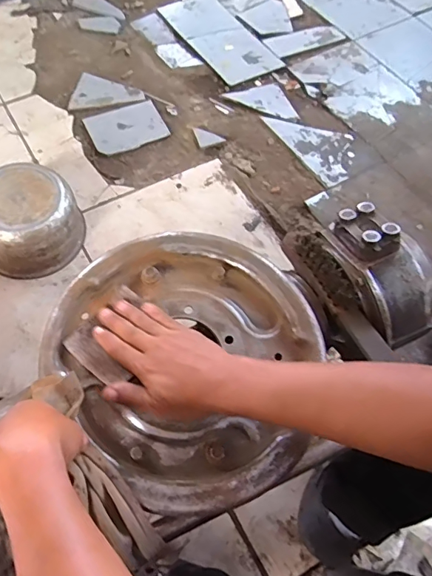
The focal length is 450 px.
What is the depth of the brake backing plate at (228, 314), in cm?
48.6
